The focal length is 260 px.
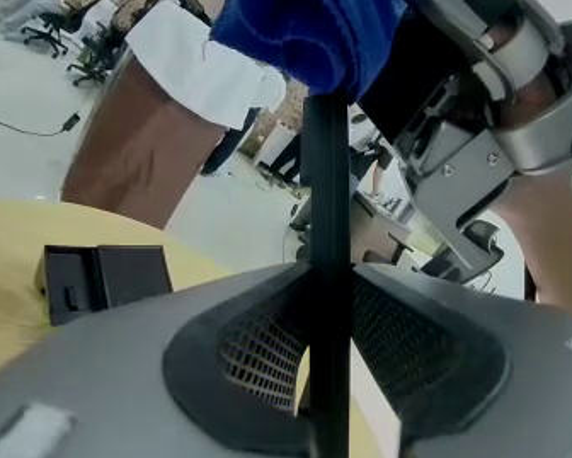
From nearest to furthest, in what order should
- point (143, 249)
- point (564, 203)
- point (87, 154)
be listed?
1. point (564, 203)
2. point (143, 249)
3. point (87, 154)

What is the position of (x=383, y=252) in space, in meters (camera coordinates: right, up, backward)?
(0.696, -0.197, -1.831)

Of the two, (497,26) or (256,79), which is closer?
(497,26)

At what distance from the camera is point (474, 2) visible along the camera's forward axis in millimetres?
63

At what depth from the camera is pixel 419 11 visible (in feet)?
0.27

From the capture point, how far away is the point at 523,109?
8.6cm

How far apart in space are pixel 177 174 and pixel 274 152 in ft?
10.85

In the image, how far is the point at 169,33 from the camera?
552mm

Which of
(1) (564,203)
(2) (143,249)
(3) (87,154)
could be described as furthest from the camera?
(3) (87,154)

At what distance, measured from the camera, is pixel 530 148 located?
88 mm

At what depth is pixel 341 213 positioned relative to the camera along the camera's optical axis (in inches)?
3.43

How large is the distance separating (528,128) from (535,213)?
0.07 m

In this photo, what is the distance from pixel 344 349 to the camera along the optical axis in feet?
0.30

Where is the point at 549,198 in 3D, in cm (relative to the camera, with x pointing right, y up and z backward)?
(15.8, 0.5, -11.1)

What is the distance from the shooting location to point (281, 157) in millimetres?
4045

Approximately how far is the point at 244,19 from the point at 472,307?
5.23 inches

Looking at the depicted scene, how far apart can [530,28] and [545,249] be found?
5.75 inches

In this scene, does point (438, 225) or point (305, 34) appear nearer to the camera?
point (305, 34)

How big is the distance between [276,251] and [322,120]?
233.8cm

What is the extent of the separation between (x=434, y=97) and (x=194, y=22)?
75.1 centimetres

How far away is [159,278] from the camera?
267 mm

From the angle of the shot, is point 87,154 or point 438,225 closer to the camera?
point 438,225

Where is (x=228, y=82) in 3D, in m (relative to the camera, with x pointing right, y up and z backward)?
(-0.195, 0.444, -0.714)
